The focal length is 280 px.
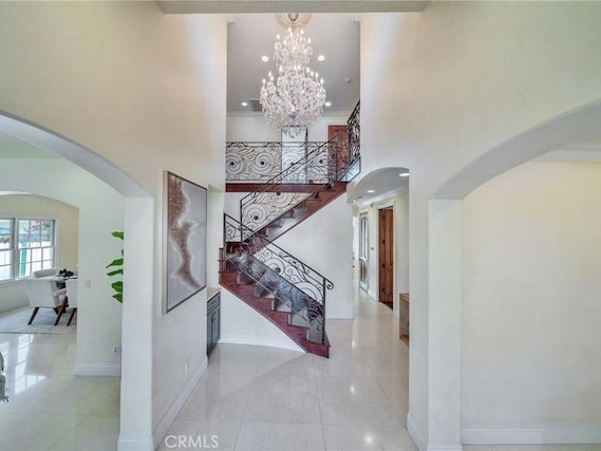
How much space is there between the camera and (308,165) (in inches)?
302

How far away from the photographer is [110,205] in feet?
12.0

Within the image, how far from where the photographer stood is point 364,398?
3.29m

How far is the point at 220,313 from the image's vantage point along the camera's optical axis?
15.9ft

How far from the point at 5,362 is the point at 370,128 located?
656cm

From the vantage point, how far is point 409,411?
2785 millimetres

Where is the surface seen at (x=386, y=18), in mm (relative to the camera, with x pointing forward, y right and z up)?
(3653, 1109, 2709)

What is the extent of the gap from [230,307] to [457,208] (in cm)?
394

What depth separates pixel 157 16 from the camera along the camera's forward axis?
2.43m

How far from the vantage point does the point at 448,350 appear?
2.37m

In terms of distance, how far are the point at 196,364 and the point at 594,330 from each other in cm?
431

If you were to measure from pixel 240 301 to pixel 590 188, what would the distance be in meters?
4.74

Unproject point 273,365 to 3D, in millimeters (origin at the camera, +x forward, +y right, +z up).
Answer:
(4040, -415, -2070)

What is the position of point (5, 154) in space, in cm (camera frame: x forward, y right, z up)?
(339, -381, 91)

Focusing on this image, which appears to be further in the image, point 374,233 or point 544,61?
point 374,233

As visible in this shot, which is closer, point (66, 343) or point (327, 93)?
point (66, 343)

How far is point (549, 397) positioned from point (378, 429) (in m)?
1.64

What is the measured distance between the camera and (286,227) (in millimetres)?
6132

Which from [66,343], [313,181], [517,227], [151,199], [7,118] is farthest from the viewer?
[313,181]

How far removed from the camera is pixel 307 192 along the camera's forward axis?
6.60m

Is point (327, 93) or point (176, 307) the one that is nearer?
point (176, 307)

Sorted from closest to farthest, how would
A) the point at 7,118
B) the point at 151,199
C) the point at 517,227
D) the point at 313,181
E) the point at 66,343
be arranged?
1. the point at 7,118
2. the point at 151,199
3. the point at 517,227
4. the point at 66,343
5. the point at 313,181

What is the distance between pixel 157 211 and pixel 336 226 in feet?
14.4
